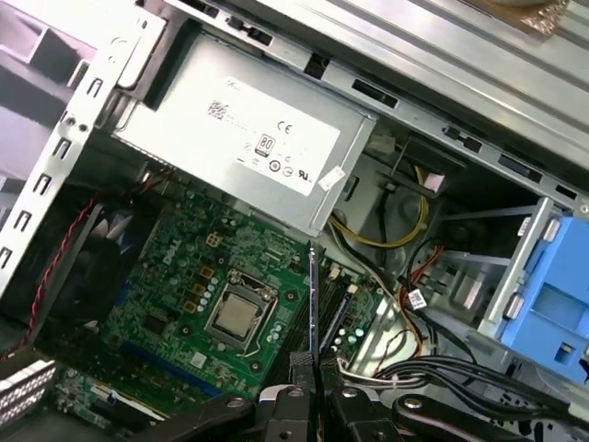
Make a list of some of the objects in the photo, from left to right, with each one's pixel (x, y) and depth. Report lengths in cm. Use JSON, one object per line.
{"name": "black cooling fan", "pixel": [98, 256], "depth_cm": 24.0}
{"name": "green motherboard", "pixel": [214, 302], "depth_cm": 34.7}
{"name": "yellow cable", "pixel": [408, 238], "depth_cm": 31.6}
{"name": "black cable bundle", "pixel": [439, 368], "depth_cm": 28.4}

